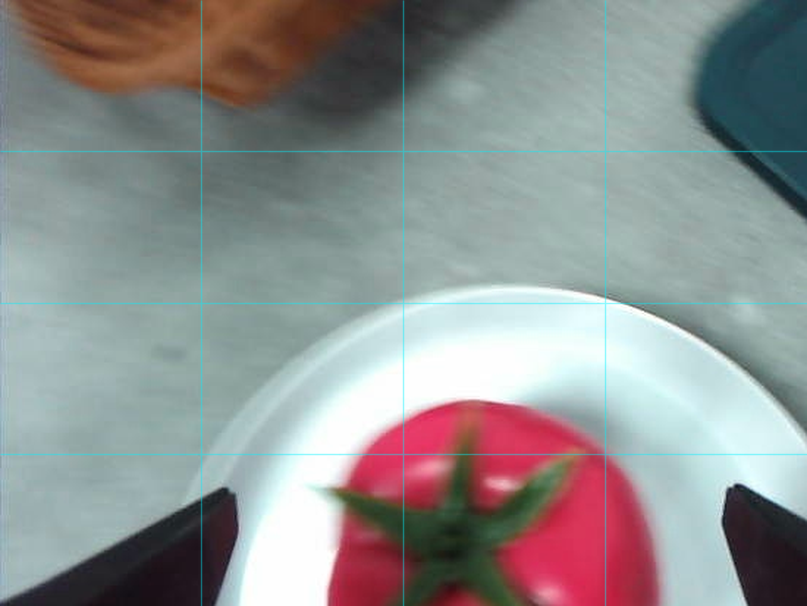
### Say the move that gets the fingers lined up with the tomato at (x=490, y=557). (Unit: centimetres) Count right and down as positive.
(+0.1, +1.3)

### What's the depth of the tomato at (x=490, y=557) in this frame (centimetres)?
13.0

